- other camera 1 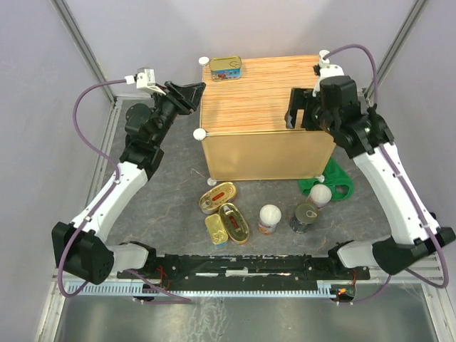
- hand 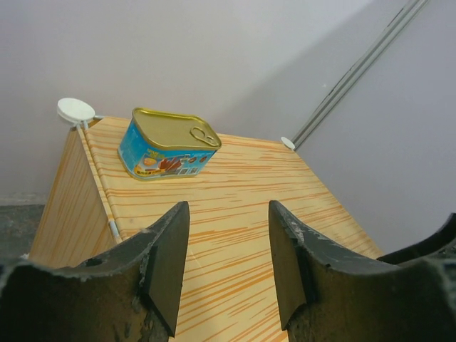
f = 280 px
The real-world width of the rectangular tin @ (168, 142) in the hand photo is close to 9.8 centimetres.
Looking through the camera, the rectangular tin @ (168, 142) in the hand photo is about 25.6 centimetres away.
